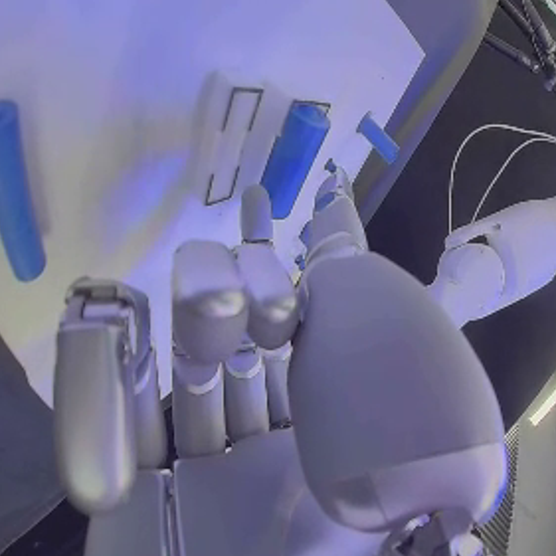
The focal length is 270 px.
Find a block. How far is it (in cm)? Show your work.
Pixel: (293, 155)
Opposite edges: (274, 149), (312, 166)
Span in the image = √((312 − 274)² + (166 − 149)²) = 42 px
Real span ≈ 2.3 cm
Depth = focal length × real span / span in the image = 270 × 2.3 / 42 = 14.8 cm
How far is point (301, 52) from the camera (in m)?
0.13
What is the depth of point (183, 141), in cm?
10.6
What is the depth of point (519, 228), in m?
0.30
